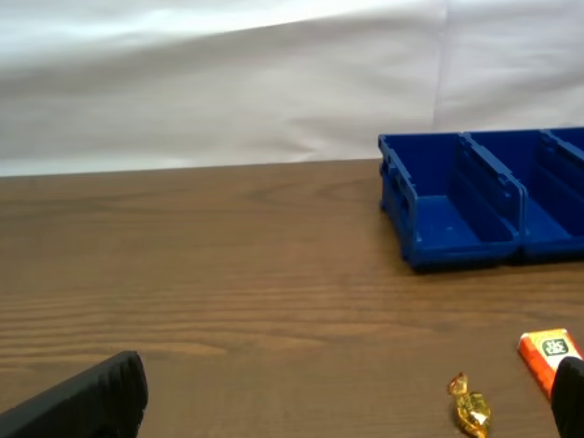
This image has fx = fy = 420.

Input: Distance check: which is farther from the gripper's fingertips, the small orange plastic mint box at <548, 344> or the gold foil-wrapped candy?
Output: small orange plastic mint box
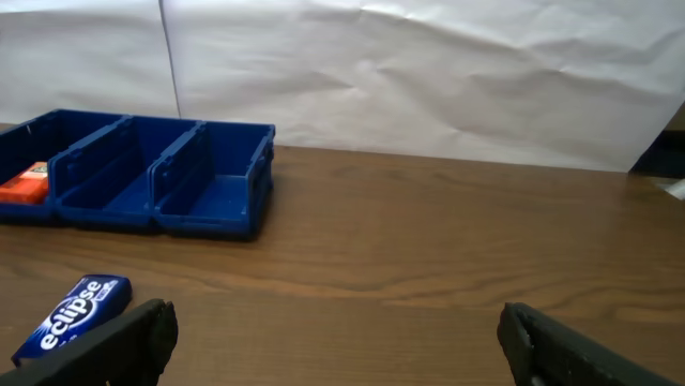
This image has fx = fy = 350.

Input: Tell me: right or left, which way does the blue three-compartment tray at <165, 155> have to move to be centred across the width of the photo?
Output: right
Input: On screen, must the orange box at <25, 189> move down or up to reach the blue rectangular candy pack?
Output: down
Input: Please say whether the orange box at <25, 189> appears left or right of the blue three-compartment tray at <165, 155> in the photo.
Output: left
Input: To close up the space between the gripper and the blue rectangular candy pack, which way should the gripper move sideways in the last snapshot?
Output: left
